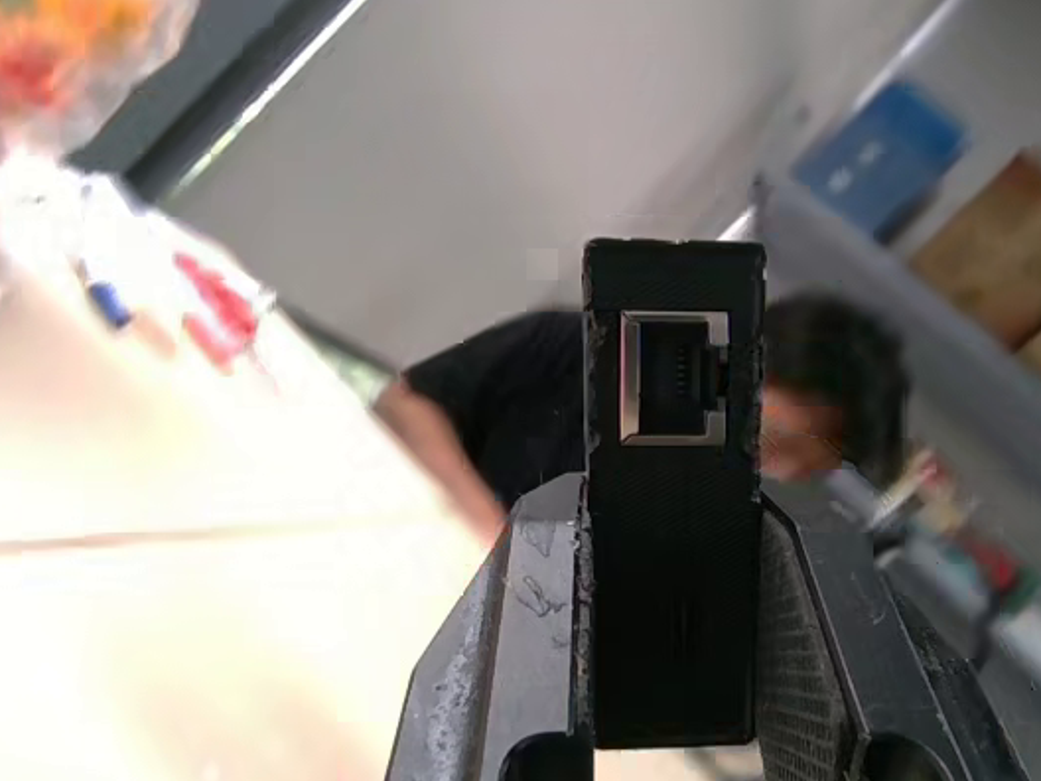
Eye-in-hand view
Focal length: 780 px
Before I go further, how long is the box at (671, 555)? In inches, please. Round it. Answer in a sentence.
Tip to tip, the box at (671, 555) measures about 2 in.
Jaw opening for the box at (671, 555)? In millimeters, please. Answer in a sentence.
The real-world width of the box at (671, 555) is close to 19 mm.
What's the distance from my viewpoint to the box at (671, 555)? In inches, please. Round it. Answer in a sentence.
The depth of the box at (671, 555) is 3 in.
